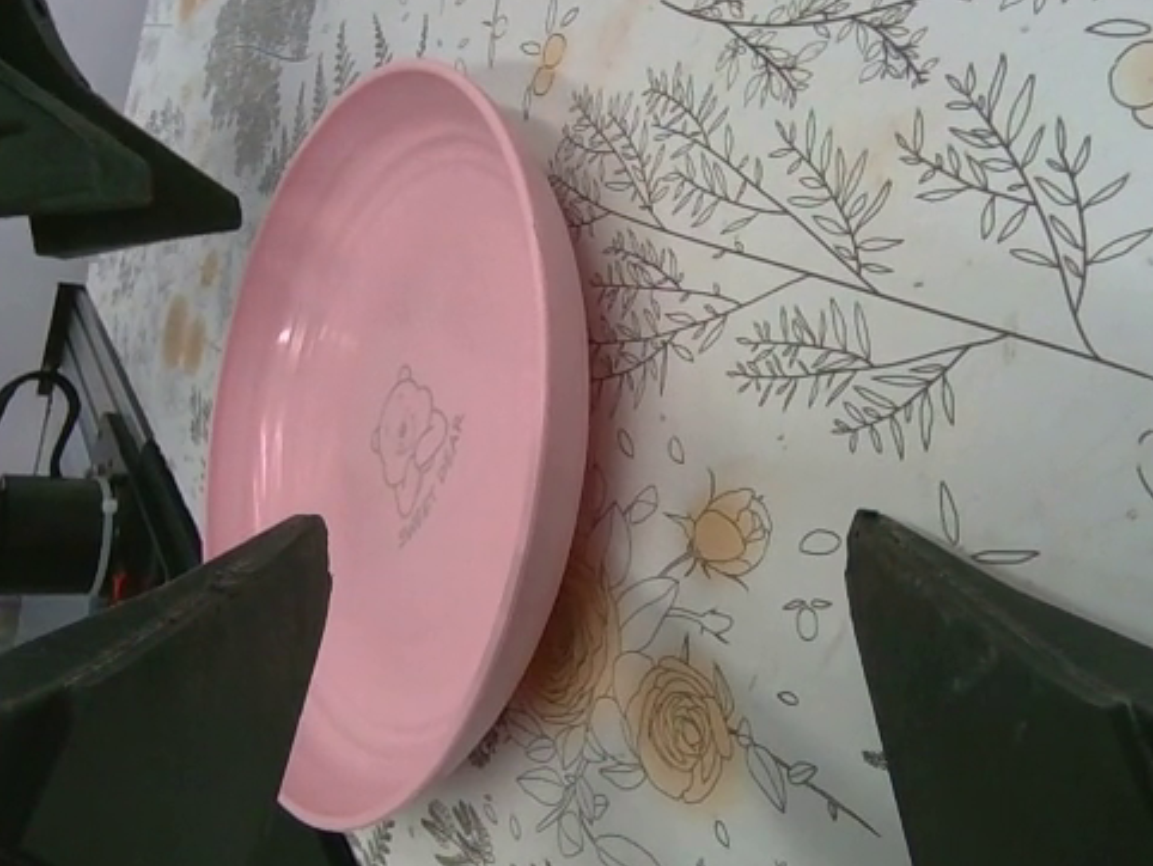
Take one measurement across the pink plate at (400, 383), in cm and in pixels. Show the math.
Physical span ≈ 18.0 cm
Opposite edges: (360, 825), (436, 65)
Span in pixels = √((436 − 360)² + (825 − 65)²) = 764 px
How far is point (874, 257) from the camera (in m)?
0.158
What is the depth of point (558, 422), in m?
0.181
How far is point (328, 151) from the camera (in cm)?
28.5
